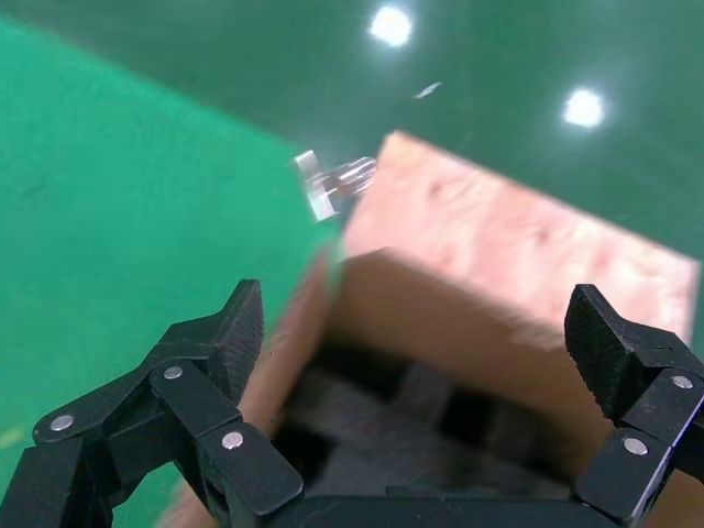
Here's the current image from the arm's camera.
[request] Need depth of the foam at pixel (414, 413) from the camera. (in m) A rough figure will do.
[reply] Approximately 0.42 metres.
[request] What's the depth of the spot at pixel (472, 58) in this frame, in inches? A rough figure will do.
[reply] Around 21 inches.
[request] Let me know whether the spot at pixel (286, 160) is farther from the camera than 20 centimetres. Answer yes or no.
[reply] yes
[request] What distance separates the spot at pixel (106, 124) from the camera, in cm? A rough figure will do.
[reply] I'd say 48 centimetres.
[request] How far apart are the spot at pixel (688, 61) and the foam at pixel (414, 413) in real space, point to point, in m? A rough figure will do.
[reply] I get 0.52 metres.
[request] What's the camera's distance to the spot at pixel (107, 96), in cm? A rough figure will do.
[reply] Estimated at 49 centimetres.
